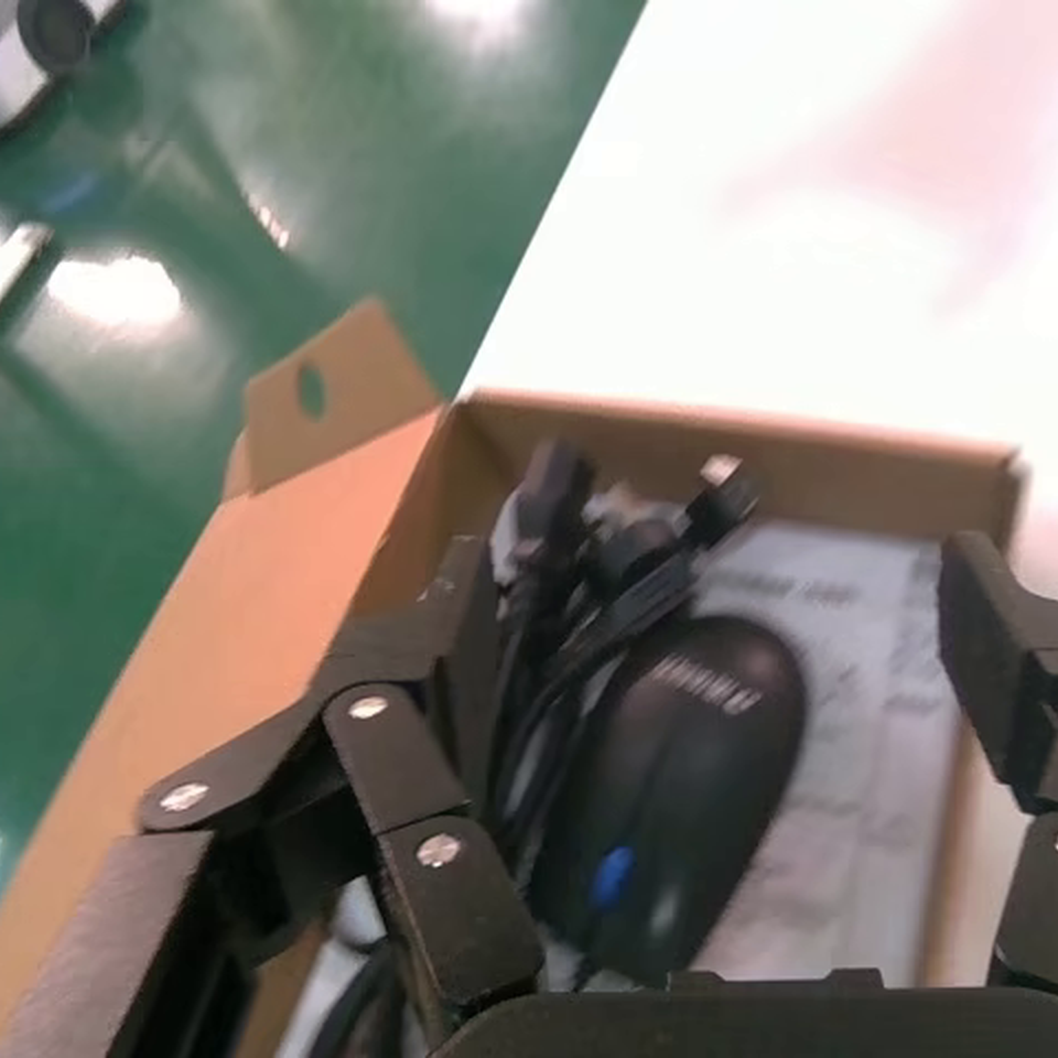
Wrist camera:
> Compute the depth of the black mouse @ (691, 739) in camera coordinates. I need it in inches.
It's about 10 in away.
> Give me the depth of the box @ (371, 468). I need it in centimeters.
It's 32 cm away.
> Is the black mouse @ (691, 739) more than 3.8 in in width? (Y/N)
N
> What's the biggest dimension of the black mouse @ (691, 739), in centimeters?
I'd put the black mouse @ (691, 739) at 10 cm.
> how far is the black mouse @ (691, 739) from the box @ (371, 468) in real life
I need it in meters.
Around 0.15 m.
